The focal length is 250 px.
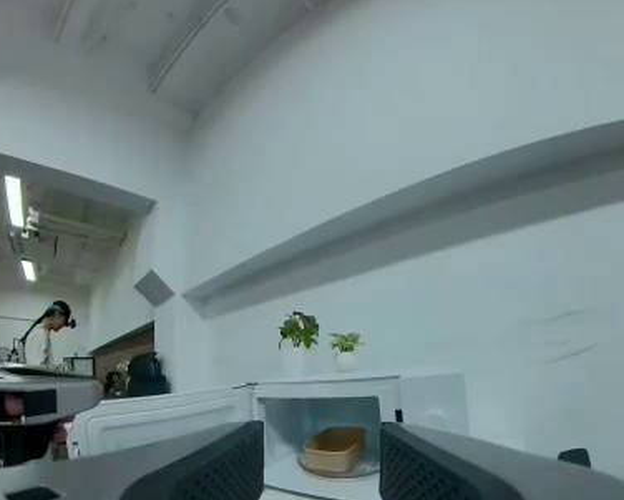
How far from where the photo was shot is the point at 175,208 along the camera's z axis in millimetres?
1597

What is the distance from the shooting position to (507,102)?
56.0 centimetres

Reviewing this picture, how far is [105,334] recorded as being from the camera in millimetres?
2829

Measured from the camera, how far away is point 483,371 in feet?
1.827

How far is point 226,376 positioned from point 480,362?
3.902ft

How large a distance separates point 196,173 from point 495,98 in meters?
1.685

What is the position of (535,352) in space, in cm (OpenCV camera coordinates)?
(59.9, 24.6, 49.1)

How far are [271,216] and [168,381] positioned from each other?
1.140m

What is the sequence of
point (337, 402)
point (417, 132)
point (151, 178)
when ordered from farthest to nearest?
point (151, 178) > point (417, 132) > point (337, 402)

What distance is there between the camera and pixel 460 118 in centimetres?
63.5

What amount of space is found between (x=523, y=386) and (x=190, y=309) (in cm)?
160.9

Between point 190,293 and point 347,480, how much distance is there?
130.4 cm

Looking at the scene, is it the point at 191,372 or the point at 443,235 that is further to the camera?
the point at 191,372

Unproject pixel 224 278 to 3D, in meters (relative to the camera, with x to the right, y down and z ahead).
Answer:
(-0.442, 0.134, 1.226)

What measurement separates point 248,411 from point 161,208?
1.508 meters

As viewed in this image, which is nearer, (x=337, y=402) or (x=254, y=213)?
(x=337, y=402)

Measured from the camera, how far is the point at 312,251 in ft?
3.422

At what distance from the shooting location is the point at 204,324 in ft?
4.658

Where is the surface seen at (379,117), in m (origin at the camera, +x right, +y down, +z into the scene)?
(0.223, -0.457, 0.814)

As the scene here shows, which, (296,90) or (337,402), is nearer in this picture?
(337,402)

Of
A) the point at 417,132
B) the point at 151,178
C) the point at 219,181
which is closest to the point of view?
the point at 417,132

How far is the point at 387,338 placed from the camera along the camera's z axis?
75.7 centimetres

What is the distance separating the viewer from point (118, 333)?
7.738 feet
